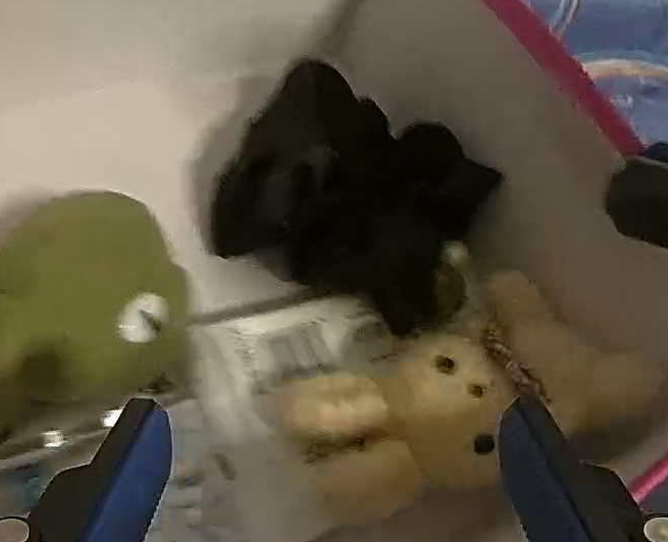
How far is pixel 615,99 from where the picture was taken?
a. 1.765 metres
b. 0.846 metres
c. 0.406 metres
c

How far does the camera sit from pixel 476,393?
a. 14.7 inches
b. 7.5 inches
b

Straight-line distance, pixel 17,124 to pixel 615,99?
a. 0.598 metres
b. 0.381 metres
b

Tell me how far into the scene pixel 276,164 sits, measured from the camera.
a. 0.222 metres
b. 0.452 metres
a

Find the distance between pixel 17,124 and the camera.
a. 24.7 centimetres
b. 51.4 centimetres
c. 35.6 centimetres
a

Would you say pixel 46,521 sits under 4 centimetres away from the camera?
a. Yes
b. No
b

